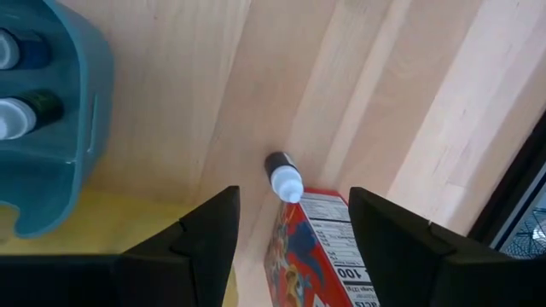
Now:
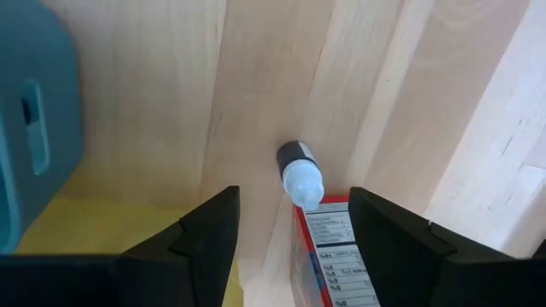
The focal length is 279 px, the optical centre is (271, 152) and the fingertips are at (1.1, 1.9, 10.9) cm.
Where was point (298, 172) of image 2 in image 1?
[284, 175]
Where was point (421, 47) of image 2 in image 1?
[378, 88]
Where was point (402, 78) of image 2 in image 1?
[364, 108]
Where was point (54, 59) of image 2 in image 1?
[104, 70]
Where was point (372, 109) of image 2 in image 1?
[341, 130]
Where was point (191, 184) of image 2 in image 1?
[191, 181]
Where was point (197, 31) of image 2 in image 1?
[214, 57]
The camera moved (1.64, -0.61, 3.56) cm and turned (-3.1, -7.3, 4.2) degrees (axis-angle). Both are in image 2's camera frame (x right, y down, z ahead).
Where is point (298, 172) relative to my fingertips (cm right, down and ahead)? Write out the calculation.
Match in image 1: (284, 175)
Lens distortion: small
Without the rotation = (284, 175) rotated by (3.1, 7.3, -4.2) degrees = (321, 158)
Disparity in x = 321 - 298 = 23 px
Pixels from centre = 321 - 271 = 50 px
Depth = (focal length · move right - pixels from centre · move ahead) / disparity = (279 · 1.64 - 50 · 3.56) / 23 = (457.56 - 178) / 23 = 279.56 / 23 = 12.2 cm
Right of the camera = (x - centre x) · depth / focal length = (298 - 271) · 12.2 / 279 = 1.2 cm
Down from the camera = (y - centre y) · depth / focal length = (172 - 152) · 12.2 / 279 = 0.9 cm
Offset = (right, down, depth) - fingertips = (1.2, 0.9, 12.2) - (1.1, 1.9, 10.9) = (0.1, -1.0, 1.3) cm
Would closing now pinch that exact spot? no
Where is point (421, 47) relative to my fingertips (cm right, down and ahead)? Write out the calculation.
Match in image 1: (378, 88)
Lens distortion: small, but the parallax is too slight for a reliable depth
Depth by eye ≈ 13.6 cm
Right of the camera = (x - centre x) · depth / focal length = (421 - 271) · 13.6 / 279 = 7.3 cm
Down from the camera = (y - centre y) · depth / focal length = (47 - 152) · 13.6 / 279 = -5.1 cm
Offset = (right, down, depth) - fingertips = (7.3, -5.1, 13.6) - (1.1, 1.9, 10.9) = (6.2, -7.0, 2.7) cm
Would closing now pinch that exact spot? no
